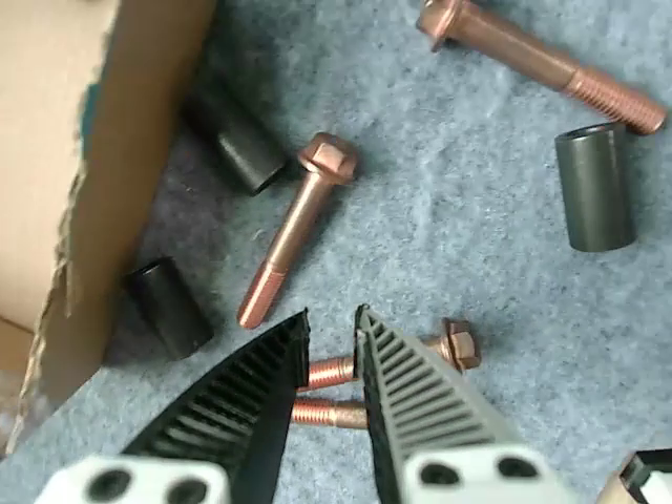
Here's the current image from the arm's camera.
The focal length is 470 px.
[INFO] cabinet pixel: no cabinet in view
